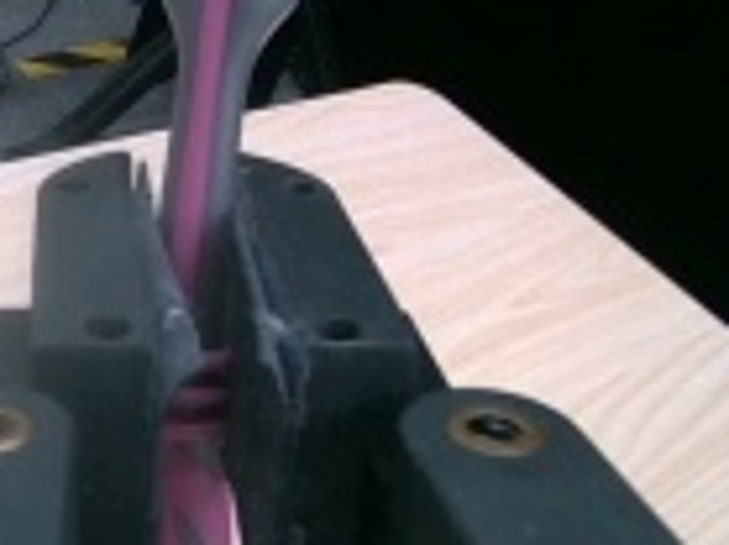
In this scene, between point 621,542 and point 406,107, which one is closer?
point 621,542

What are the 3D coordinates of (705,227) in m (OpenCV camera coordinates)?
(0.343, -0.051, 1.322)

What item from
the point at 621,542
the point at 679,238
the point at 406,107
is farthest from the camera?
the point at 679,238

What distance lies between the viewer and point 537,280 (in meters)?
0.614

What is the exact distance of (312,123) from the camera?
0.649 m

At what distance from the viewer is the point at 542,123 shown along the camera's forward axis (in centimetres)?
142.4

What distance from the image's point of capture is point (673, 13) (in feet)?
4.200

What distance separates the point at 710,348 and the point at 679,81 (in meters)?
0.730

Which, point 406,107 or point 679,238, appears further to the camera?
point 679,238

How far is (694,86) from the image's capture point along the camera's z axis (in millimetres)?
1288

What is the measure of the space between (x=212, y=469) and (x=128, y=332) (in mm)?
25

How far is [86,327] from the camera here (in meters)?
0.078

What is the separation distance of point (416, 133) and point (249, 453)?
600mm

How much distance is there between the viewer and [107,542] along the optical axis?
80mm

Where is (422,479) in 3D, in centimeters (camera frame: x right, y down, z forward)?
(0.3, 1.2, 7.2)

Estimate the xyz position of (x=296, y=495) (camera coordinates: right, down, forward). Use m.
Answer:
(-0.005, 0.015, 0.082)

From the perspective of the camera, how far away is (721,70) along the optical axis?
1.264 metres

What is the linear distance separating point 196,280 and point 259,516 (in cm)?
2.1

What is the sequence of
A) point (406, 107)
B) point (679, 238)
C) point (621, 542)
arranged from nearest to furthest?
point (621, 542)
point (406, 107)
point (679, 238)

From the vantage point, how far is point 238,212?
0.319 feet

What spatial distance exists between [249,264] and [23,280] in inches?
15.80
